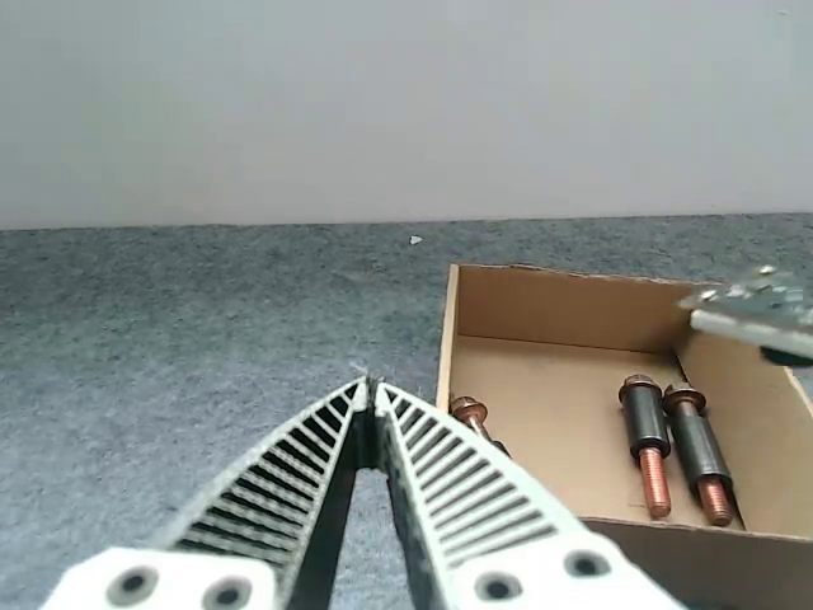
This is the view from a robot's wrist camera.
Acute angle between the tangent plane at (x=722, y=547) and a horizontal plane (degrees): 90
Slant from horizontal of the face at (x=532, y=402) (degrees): 1
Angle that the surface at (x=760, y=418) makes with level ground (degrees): 70
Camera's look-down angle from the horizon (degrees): 36
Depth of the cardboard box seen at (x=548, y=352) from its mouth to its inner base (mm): 51
